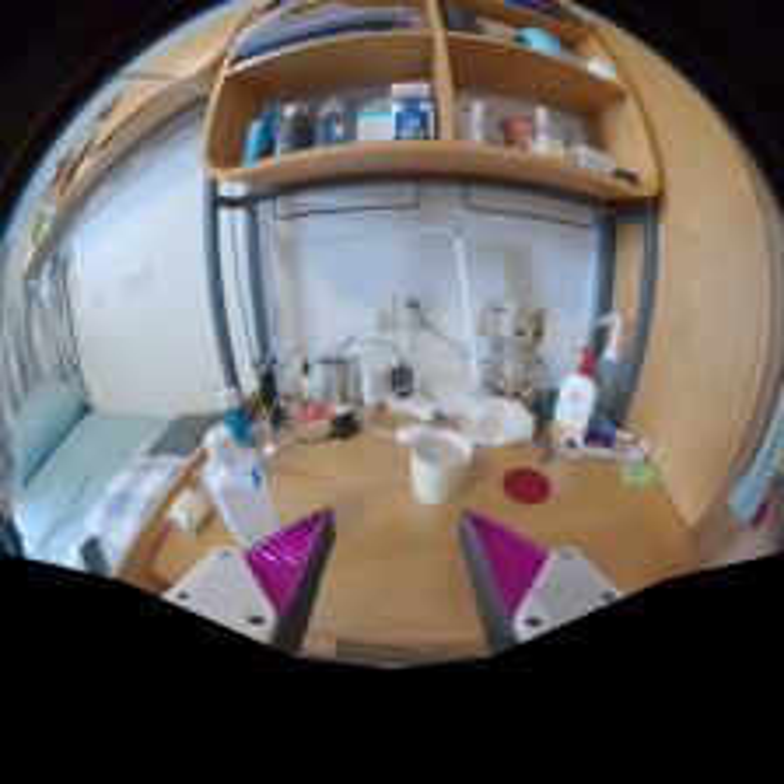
Query: Going straight to the white cup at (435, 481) from the white spray bottle at (607, 365), does the wrist move toward the image's right or left side?
Result: left
Query: To put the white spray bottle at (607, 365) on the opposite side of the white cup in the camera's view, should it be moved right or left?
Result: left
